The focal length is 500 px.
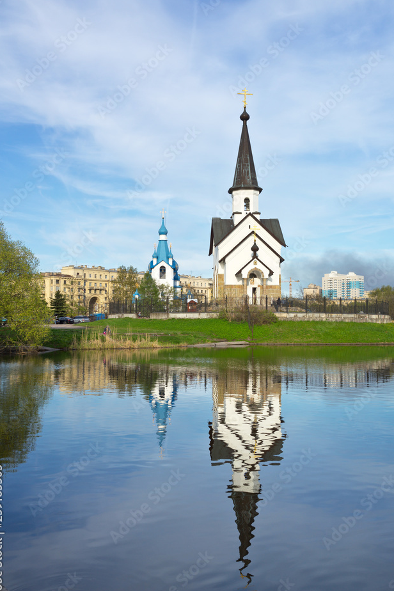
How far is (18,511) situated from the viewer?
20.9ft

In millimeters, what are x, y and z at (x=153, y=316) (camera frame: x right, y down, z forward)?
(-4193, 2022, 48747)

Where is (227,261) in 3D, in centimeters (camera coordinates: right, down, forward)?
(331, -366, 5472)

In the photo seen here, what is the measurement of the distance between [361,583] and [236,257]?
166ft

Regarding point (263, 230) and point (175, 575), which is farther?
point (263, 230)

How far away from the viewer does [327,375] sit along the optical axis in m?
20.4

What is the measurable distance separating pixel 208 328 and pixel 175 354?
11753mm

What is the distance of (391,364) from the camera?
24834mm

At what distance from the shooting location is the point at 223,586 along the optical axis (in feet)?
15.7

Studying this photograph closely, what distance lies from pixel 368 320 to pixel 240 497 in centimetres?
4362

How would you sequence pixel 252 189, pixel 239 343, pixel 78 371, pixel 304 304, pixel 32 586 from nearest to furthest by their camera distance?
pixel 32 586
pixel 78 371
pixel 239 343
pixel 304 304
pixel 252 189

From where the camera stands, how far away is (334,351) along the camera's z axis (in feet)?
111

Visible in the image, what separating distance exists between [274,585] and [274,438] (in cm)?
512

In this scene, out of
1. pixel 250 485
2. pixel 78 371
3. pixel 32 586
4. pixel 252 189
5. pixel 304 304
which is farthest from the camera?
pixel 252 189

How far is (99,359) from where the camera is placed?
91.5 feet

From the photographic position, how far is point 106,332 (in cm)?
3975

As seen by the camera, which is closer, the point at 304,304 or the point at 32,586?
the point at 32,586

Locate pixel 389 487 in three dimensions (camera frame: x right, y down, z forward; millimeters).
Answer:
(2799, 2781, 7287)

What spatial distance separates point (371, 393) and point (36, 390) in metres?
10.5

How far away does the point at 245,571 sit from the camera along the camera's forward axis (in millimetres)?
5031

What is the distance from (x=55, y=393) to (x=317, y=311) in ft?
117

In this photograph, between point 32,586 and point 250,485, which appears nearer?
point 32,586

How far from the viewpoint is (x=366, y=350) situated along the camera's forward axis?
114 feet
